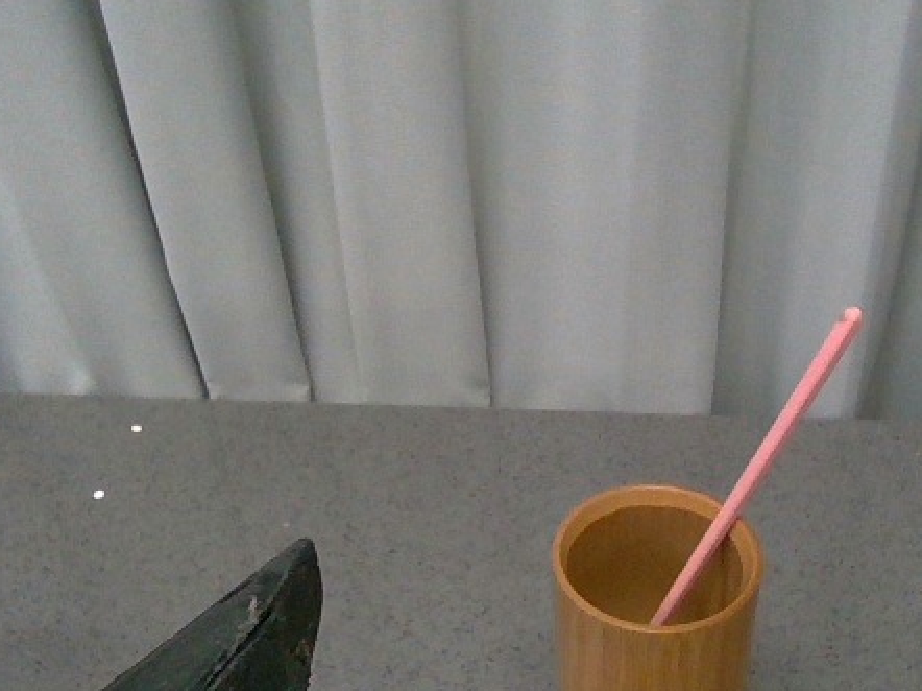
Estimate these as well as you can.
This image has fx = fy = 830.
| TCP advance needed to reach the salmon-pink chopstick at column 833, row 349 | 20 centimetres |
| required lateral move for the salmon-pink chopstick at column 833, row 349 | right |
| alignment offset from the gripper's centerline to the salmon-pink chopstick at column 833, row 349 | 9 centimetres right and 8 centimetres down |
